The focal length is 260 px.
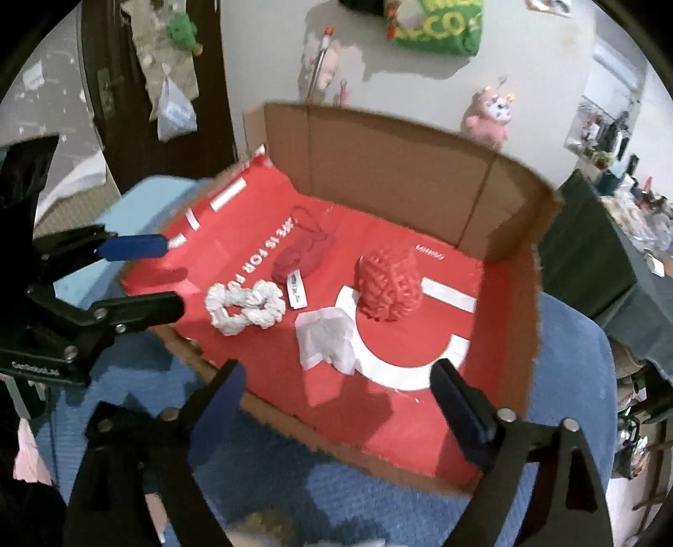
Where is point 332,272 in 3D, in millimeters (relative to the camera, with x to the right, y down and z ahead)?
(-5, -20, 267)

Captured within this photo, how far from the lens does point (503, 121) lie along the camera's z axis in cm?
63.6

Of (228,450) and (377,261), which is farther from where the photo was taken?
(377,261)

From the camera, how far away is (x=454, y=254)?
28.9cm

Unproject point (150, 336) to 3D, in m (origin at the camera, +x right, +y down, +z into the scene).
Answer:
(-0.197, 0.047, 0.217)

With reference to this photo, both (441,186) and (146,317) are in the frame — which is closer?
(146,317)

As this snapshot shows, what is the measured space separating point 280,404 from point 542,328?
30.0 cm

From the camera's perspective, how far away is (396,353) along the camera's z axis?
218 millimetres

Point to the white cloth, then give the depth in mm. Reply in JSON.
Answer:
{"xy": [326, 339], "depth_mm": 203}

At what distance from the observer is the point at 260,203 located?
310 millimetres

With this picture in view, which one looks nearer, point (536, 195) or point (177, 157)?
point (536, 195)

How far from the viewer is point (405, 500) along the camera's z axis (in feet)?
0.483

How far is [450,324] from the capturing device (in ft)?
0.777

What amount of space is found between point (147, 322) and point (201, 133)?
1517 millimetres

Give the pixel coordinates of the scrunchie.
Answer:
(244, 307)

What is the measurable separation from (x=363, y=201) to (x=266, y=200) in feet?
0.415

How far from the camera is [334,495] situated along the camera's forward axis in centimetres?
15.1

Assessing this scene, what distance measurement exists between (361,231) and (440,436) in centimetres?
23.7

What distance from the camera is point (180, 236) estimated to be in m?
0.246

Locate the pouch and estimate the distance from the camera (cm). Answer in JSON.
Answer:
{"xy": [301, 257], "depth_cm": 23.3}
